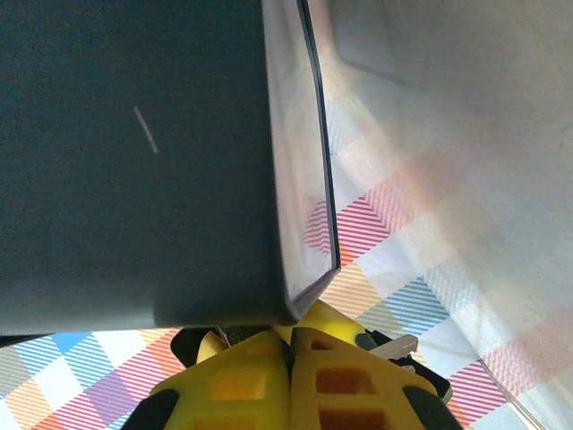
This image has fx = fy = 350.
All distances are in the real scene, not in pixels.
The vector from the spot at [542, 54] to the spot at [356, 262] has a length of 0.589 m.
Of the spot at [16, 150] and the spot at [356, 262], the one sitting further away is the spot at [356, 262].
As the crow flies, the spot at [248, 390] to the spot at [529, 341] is 0.221 m.
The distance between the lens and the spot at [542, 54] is 0.068 m.
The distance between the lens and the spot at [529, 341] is 0.215 m.
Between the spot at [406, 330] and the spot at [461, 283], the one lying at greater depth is the spot at [406, 330].
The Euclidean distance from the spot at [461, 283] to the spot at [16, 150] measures 0.307 m.
